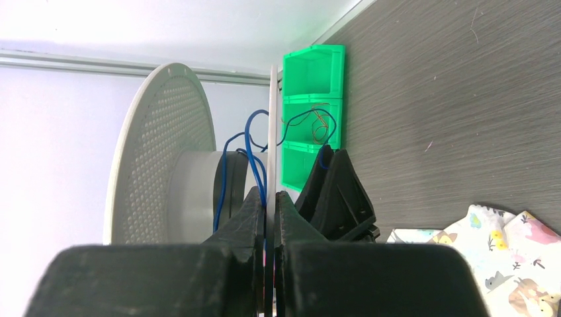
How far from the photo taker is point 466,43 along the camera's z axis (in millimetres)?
462

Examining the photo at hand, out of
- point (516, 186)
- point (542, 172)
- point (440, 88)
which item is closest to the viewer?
point (542, 172)

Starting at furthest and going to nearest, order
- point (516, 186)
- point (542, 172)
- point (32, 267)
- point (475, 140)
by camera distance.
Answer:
point (32, 267)
point (475, 140)
point (516, 186)
point (542, 172)

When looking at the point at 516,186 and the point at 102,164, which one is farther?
the point at 102,164

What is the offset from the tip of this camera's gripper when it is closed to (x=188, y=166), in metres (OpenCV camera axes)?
(-0.050, -0.015, 0.024)

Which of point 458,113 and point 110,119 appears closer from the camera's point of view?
point 458,113

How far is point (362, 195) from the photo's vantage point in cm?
30.4

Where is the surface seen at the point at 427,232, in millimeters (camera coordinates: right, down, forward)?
(284, 132, 534)

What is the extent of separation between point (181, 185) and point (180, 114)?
4.2cm

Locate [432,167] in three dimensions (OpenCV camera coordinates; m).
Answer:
(0.288, 0.010, 0.525)

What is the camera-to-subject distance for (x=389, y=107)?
0.596 meters

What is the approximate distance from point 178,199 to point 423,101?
51.2 cm

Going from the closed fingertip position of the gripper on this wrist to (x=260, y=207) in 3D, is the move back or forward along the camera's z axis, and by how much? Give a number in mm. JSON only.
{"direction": "back", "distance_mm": 33}

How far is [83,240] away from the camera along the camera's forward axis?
2.261 feet

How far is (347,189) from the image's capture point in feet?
0.981

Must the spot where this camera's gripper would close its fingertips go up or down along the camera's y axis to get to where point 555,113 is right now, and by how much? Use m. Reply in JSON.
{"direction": "up", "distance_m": 0.083}

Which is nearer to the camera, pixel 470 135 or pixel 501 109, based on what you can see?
pixel 501 109

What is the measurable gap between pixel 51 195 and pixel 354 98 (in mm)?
749

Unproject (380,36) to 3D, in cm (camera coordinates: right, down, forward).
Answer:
(21.9, -26.5, 60.1)

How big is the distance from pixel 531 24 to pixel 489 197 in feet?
0.833

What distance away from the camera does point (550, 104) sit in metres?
0.382

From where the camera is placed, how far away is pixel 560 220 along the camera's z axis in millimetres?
382

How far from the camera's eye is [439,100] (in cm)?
50.6

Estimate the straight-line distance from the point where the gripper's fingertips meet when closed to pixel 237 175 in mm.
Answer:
38

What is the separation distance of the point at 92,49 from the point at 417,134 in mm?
766

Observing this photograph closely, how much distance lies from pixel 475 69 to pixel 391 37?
0.182 meters

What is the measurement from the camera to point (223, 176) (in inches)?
6.95
